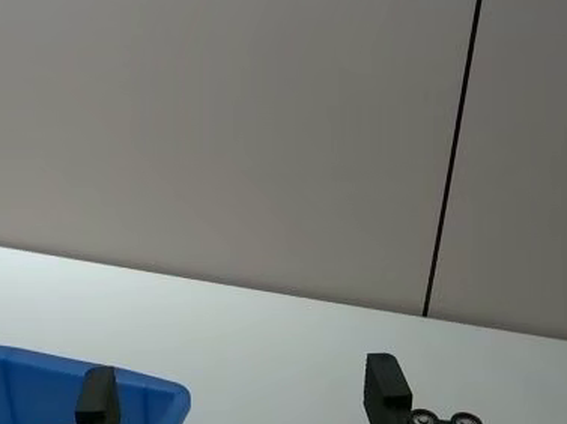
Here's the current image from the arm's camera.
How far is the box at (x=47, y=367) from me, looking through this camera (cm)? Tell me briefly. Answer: 35.6 centimeters, roughly.
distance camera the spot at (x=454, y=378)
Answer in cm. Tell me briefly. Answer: Around 48.7 centimeters.
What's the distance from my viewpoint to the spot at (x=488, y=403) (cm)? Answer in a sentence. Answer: The camera is 46.2 centimeters from the spot at (x=488, y=403).
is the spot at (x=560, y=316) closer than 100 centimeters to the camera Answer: Yep.
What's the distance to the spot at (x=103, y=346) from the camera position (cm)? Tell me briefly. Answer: 49.4 centimeters, roughly.
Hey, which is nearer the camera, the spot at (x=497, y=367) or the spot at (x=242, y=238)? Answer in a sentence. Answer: The closer one is the spot at (x=497, y=367).
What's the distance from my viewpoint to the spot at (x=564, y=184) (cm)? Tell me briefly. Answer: Approximately 50.8 centimeters.
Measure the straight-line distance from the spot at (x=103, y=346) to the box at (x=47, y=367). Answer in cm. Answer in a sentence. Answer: They're about 13.9 centimeters apart.
